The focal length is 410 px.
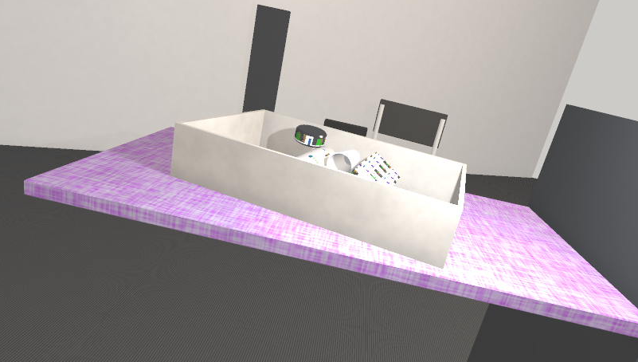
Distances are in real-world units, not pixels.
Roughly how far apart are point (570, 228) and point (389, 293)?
116.9 cm

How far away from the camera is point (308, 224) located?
80.7cm

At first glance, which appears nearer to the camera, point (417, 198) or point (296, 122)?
point (417, 198)

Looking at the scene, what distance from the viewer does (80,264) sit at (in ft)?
5.84

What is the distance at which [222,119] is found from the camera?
1019mm

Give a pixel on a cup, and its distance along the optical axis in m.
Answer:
(343, 160), 1.106 m

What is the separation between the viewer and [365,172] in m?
0.92

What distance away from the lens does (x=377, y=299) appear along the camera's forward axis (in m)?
1.98

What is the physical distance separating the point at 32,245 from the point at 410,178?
1.72 m

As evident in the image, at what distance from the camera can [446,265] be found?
2.476 ft

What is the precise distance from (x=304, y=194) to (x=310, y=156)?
0.675ft

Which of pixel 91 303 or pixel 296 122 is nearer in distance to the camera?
pixel 296 122

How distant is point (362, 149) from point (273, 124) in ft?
0.92

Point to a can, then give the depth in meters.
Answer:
[310, 135], 1.068 meters

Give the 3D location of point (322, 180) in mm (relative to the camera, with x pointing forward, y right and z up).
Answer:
(781, 6, 1)

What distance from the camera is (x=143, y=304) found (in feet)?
5.32

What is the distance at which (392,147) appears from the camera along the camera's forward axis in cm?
111.5

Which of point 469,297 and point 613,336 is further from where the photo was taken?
point 613,336

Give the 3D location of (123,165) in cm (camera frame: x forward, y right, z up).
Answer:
(90.7, -43.1, 3.4)
